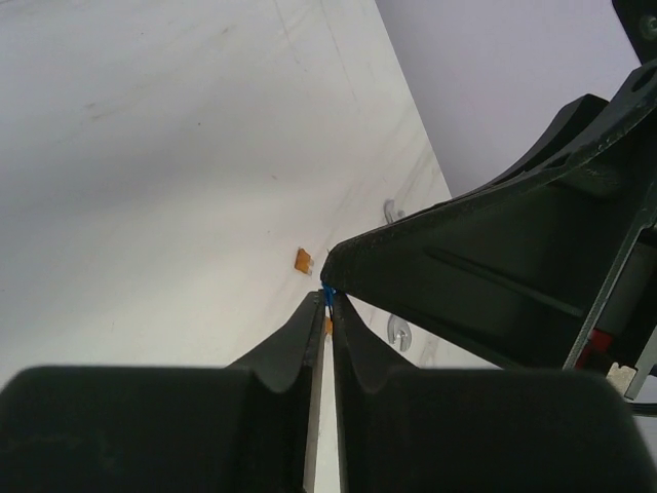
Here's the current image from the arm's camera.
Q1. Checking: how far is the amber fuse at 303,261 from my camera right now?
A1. approx. 0.339 m

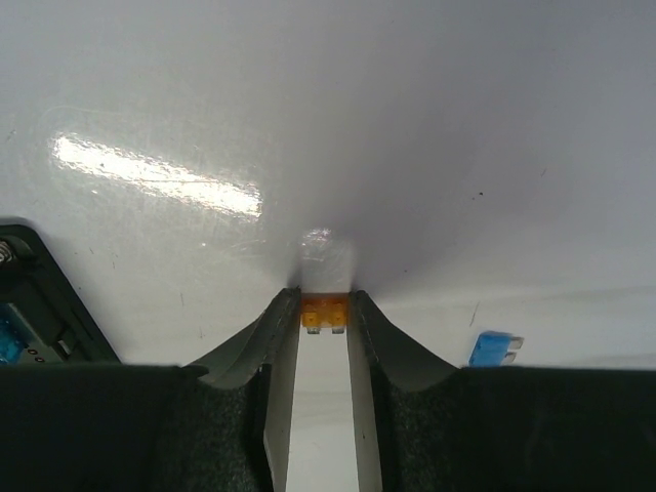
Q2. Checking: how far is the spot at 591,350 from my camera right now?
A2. approx. 0.169 m

